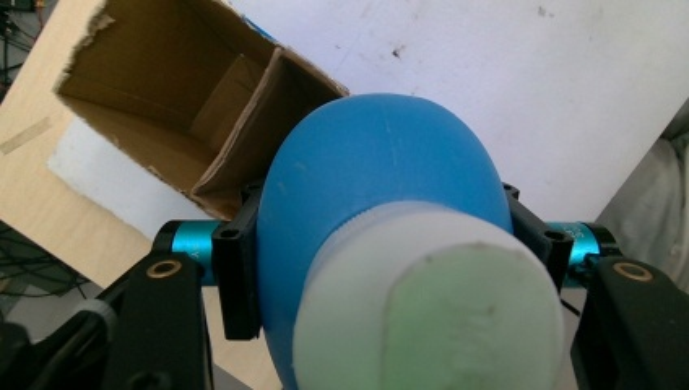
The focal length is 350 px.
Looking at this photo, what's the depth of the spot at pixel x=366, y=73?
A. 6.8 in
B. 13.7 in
B. 13.7 in
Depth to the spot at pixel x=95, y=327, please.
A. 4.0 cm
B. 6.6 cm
B. 6.6 cm
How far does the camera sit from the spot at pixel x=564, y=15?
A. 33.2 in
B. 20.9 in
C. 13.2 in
C. 13.2 in
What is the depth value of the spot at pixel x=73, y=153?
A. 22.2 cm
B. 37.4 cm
B. 37.4 cm
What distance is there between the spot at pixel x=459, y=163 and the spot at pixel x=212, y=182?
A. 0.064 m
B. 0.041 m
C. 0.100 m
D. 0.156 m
D. 0.156 m
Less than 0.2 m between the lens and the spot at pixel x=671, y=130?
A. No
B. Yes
A. No
